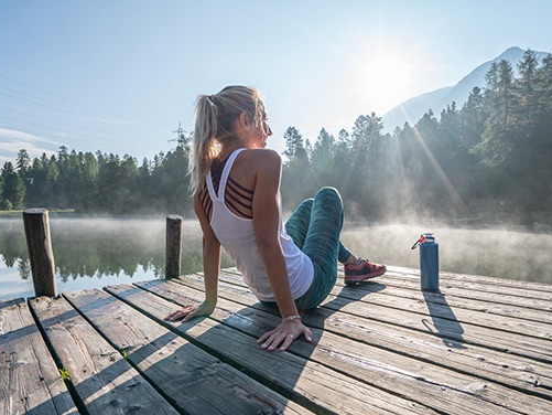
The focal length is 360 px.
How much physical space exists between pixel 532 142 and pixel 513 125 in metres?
1.98

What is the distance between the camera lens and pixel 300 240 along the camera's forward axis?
2.55m

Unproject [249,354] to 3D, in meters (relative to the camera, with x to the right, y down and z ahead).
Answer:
(-0.12, 0.66, 1.60)

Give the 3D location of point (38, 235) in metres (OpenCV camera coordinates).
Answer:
(-1.98, 0.23, 3.02)

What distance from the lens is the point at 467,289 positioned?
2.81 m

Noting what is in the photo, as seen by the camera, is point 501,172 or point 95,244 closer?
point 95,244

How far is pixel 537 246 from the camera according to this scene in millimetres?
15084

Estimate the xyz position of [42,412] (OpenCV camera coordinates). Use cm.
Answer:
(-79, 69, 122)

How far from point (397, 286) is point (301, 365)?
5.91 ft

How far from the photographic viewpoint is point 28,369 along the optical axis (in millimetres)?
1597

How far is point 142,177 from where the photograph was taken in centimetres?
4330

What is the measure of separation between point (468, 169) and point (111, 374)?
122ft

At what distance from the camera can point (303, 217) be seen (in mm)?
2623

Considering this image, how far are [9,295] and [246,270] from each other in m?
9.75

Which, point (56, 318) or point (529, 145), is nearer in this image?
point (56, 318)

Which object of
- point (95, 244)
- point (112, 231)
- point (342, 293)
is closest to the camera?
point (342, 293)

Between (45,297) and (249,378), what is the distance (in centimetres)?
241

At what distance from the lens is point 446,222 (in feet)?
91.9

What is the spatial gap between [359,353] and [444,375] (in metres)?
0.36

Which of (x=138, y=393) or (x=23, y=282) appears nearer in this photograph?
(x=138, y=393)

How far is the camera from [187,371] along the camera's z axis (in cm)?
147

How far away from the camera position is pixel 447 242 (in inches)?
644

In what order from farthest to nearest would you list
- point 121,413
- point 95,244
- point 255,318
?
point 95,244 → point 255,318 → point 121,413
